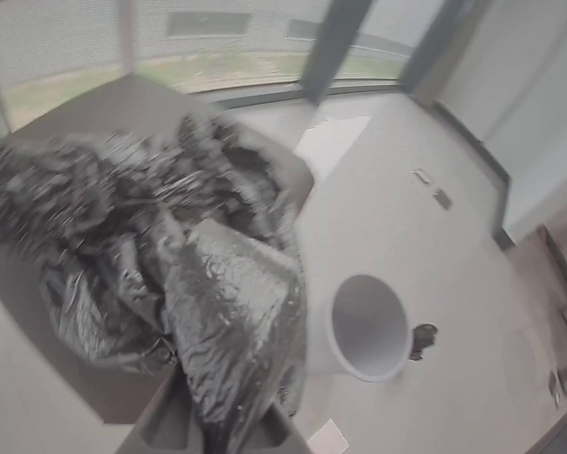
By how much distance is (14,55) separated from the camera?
379 mm

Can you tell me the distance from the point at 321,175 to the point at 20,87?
1.151 metres

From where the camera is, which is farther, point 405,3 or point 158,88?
point 405,3

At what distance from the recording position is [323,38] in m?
1.184

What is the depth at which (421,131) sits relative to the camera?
191.3 centimetres

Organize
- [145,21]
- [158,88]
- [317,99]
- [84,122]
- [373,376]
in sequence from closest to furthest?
[84,122] < [158,88] < [373,376] < [145,21] < [317,99]

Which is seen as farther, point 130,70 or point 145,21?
point 145,21

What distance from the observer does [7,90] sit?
42.6cm

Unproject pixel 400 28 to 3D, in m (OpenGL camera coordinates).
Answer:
(0.945, 1.383, -1.612)

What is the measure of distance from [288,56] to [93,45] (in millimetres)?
940

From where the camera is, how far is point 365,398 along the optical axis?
0.690m

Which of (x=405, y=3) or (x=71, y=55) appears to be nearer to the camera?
(x=71, y=55)

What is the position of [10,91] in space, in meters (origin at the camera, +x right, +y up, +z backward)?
(-0.782, 0.411, -0.438)

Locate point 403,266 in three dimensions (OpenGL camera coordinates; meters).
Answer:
(0.473, -0.155, -1.025)

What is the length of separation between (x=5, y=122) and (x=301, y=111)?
1.316 metres

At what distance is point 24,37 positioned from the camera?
367 mm

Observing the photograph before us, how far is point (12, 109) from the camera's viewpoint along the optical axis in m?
0.477

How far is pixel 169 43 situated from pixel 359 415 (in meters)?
1.318

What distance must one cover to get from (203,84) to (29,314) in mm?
1100

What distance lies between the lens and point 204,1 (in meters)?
0.690

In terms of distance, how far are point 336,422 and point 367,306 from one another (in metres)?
0.318

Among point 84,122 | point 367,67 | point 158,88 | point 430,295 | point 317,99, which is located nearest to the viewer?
point 84,122

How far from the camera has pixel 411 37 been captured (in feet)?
6.028
